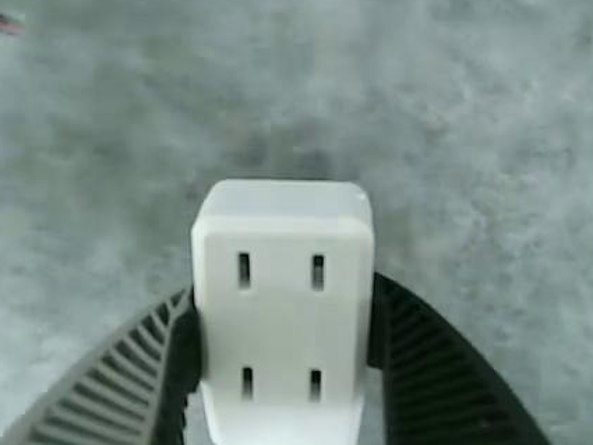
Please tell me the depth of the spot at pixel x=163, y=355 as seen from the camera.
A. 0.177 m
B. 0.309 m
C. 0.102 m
C
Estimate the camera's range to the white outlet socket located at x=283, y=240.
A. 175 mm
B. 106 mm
B
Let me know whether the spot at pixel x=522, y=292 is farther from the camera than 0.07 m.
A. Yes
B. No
A
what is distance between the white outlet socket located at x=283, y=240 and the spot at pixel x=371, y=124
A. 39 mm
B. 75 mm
A
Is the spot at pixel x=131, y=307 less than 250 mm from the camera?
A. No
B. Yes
B
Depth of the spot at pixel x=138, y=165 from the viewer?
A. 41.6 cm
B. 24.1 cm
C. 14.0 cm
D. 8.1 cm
C
